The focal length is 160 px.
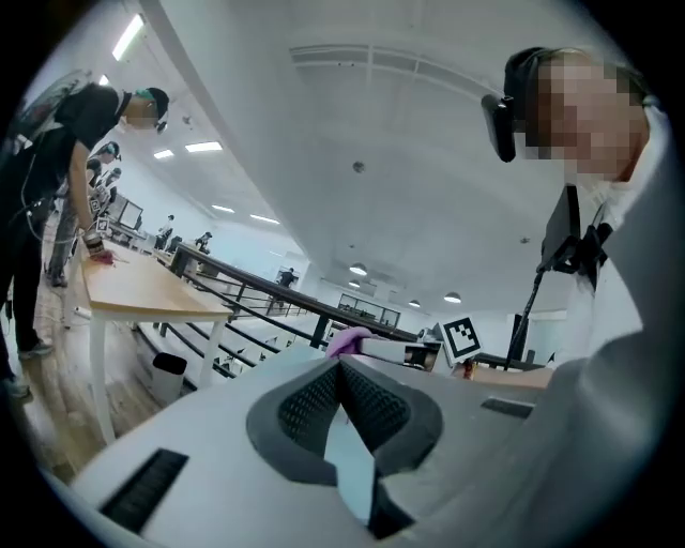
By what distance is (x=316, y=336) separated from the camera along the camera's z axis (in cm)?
100.6

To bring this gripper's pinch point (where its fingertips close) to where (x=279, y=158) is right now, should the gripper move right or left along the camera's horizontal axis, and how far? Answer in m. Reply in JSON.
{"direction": "left", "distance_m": 0.917}

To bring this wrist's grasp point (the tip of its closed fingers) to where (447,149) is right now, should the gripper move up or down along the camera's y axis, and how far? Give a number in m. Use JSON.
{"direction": "up", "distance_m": 1.927}

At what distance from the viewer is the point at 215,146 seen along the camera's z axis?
2.070 m

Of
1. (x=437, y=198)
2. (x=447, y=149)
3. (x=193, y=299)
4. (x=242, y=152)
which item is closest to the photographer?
(x=193, y=299)

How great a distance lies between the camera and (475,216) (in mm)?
2648

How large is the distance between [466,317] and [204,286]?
162.4cm

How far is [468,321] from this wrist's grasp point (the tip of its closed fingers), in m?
0.223

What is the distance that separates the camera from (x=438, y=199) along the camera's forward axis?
2699 millimetres

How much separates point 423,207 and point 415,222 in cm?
46.2

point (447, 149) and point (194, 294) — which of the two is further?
point (447, 149)

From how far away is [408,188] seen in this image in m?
2.712

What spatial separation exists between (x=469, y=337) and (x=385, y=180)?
3.142 m

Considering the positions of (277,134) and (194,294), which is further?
(277,134)

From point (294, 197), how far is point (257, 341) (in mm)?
2714

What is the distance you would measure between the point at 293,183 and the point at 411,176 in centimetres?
208.6

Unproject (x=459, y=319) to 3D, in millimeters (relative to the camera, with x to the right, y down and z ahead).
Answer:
(189, 75, 221)

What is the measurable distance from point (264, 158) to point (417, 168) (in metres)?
2.388

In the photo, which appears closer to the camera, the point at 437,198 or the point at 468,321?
the point at 468,321

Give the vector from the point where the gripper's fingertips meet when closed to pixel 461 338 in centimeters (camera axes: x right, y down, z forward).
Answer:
(17.4, 4.7, 9.3)

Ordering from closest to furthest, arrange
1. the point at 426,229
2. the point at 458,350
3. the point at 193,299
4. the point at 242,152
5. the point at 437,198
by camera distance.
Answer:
the point at 458,350 < the point at 193,299 < the point at 242,152 < the point at 437,198 < the point at 426,229

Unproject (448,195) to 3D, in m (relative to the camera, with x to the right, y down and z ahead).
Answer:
(1.997, -1.453, 2.525)

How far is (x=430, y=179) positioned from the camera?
2396 millimetres

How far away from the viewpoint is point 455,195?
2.469 metres

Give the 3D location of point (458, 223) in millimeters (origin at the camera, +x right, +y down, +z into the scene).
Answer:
(2520, -1077, 2971)

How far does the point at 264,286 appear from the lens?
1.076 metres

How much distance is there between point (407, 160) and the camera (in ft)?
7.339
